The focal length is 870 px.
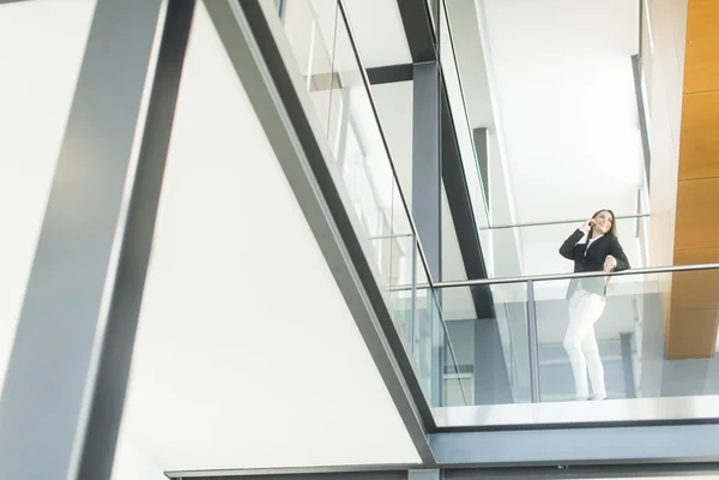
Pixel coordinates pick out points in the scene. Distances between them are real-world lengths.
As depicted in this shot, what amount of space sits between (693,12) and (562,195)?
31.4 feet

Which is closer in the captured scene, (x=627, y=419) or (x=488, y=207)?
(x=627, y=419)

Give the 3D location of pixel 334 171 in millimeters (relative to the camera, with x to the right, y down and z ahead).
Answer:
(-94, -264, 3334)

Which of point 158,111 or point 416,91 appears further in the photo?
point 416,91

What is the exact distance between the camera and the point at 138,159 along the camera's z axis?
208 cm

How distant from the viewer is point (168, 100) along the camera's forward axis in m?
2.24

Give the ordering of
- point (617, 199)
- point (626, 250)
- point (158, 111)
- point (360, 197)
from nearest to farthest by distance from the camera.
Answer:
point (158, 111) < point (360, 197) < point (626, 250) < point (617, 199)

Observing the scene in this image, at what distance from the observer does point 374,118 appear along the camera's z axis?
450cm

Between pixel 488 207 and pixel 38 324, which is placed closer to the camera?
pixel 38 324

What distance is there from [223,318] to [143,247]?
2.15 m

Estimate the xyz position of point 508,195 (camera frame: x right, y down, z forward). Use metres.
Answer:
(2.15, -0.65, 12.52)

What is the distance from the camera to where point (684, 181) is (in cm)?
549

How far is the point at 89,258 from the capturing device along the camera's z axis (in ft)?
6.37

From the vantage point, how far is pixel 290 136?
2.95m

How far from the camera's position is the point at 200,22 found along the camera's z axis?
8.10 ft

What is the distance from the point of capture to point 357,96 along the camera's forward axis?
14.1ft

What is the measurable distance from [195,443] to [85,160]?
12.6ft

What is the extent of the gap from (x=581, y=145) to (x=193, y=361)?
9115mm

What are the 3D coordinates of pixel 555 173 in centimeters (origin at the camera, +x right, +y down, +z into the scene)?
(293, -100, 1302)

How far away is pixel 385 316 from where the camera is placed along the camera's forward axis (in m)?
4.27

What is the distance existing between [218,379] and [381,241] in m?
1.18

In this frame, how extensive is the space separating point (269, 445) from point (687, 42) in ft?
11.3

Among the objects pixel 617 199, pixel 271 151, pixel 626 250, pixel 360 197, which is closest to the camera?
pixel 271 151
